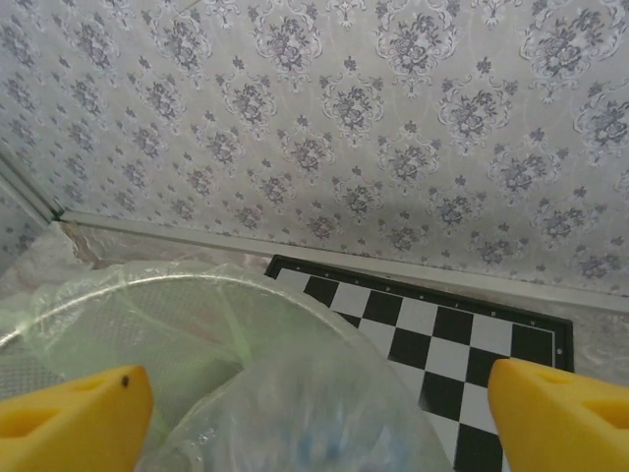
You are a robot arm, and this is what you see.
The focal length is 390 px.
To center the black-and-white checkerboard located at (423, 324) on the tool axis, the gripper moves 12.0 cm to the right and 20.1 cm down.
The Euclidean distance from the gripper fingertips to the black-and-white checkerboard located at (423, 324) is 36.2 cm.
